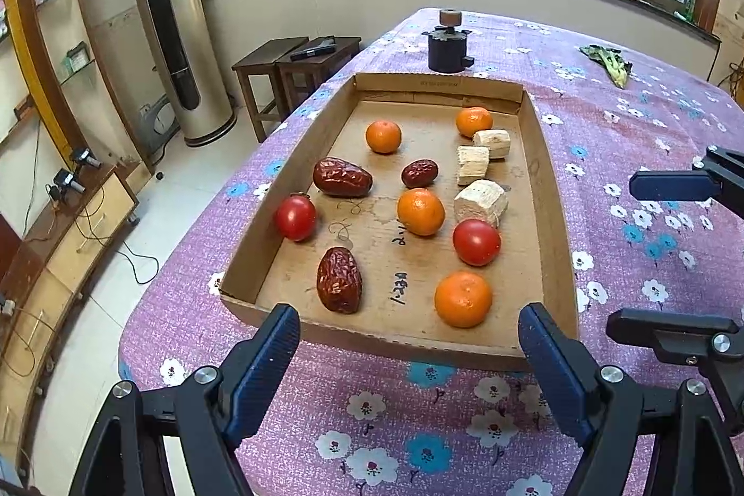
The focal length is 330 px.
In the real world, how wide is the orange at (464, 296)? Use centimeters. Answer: roughly 3.3 centimeters
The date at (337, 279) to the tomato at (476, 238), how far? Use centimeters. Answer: roughly 9.0 centimeters
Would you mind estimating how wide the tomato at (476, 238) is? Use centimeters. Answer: roughly 3.2 centimeters
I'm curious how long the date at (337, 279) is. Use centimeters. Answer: roughly 4.1 centimeters
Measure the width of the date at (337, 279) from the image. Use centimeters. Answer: roughly 2.7 centimeters
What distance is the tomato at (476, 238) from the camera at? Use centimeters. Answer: roughly 20.7 centimeters
